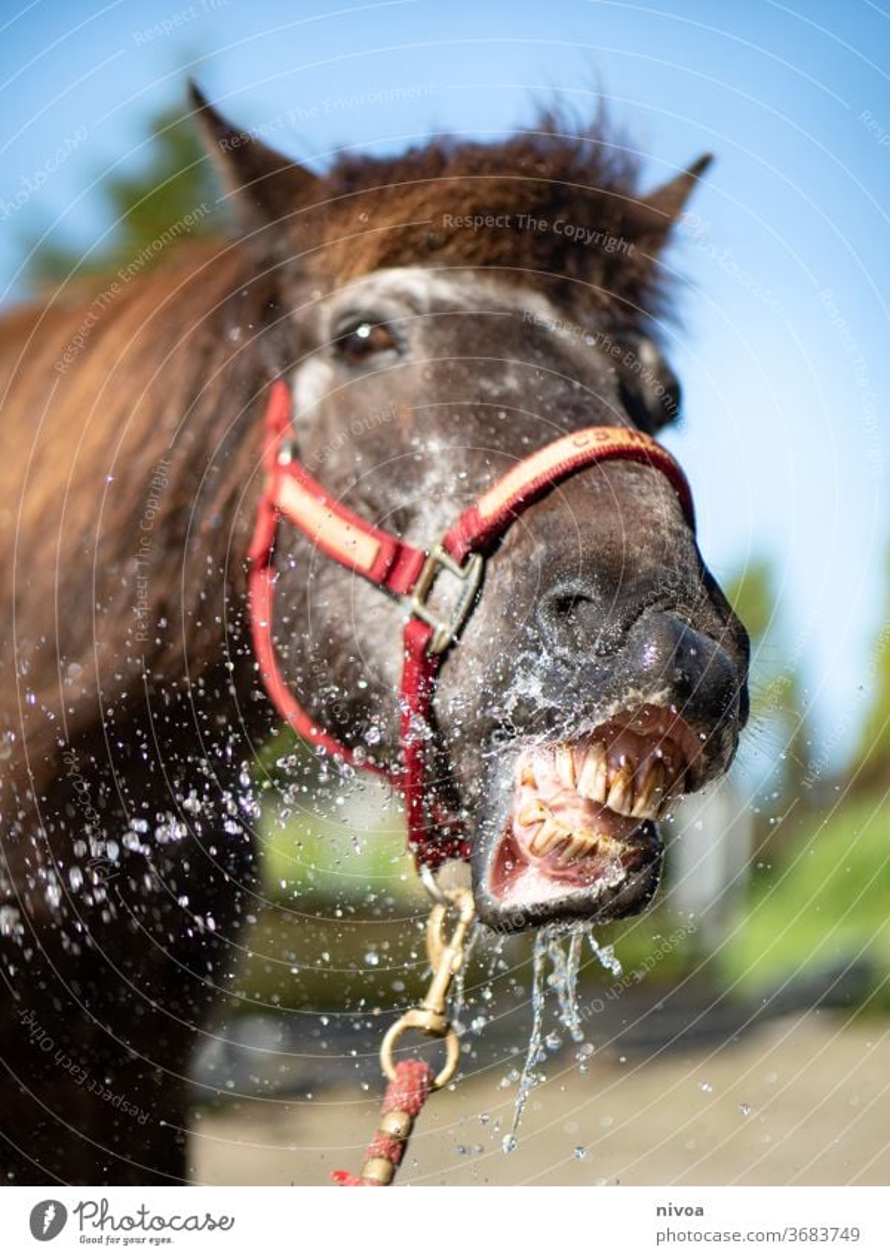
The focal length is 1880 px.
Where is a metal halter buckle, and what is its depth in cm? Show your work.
Position in the image: (460, 602)
Edge pixels: (433, 654), (453, 556)
Span in the image = sqrt((453 - 433)^2 + (654 - 556)^2) = 100 px
True span ≈ 5.5 cm
Depth = focal length * true span / span in the image = 1880 * 5.5 / 100 = 103.4 cm
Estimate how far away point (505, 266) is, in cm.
110.0
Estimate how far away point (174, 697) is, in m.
1.12
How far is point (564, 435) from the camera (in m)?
1.04
